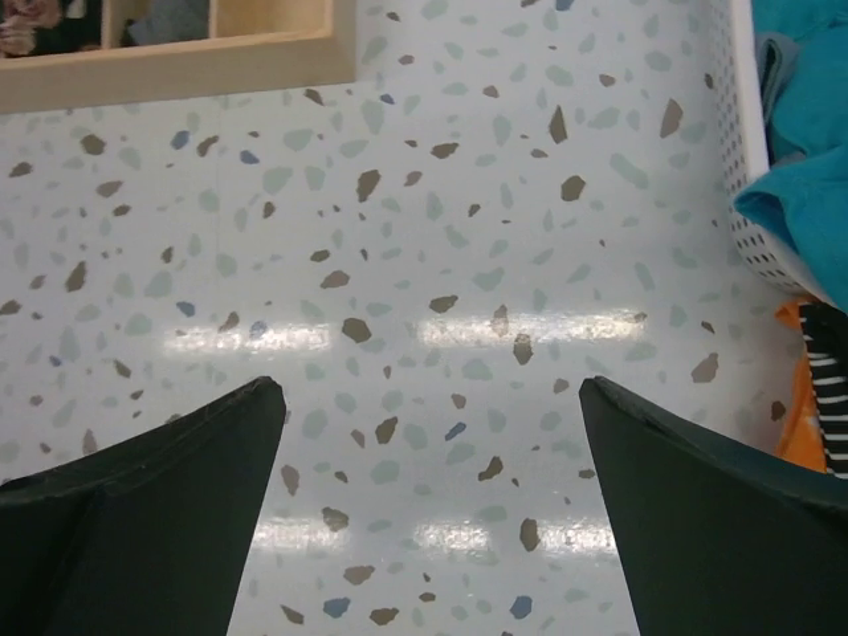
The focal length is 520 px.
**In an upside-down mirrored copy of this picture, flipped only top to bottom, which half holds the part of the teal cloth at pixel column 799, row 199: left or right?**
Right.

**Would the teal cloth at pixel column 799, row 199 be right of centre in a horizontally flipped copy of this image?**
No.

